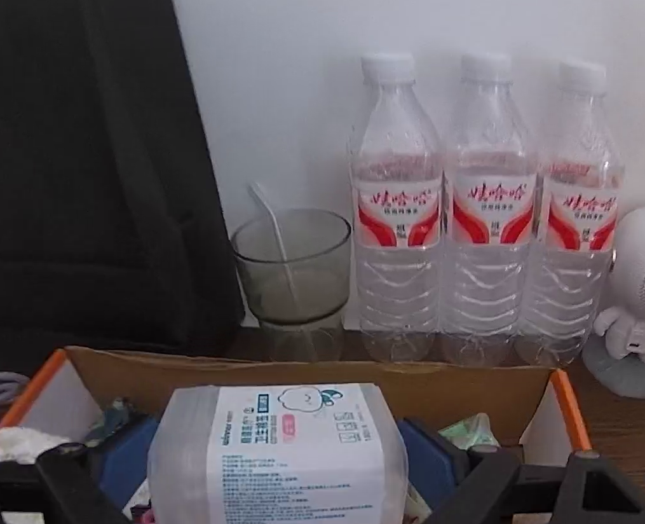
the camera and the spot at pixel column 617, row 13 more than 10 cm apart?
yes
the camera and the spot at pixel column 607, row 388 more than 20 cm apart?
yes
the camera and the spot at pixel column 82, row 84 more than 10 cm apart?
yes
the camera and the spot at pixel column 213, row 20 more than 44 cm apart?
no
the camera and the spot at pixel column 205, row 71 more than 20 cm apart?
yes
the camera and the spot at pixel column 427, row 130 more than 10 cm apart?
yes
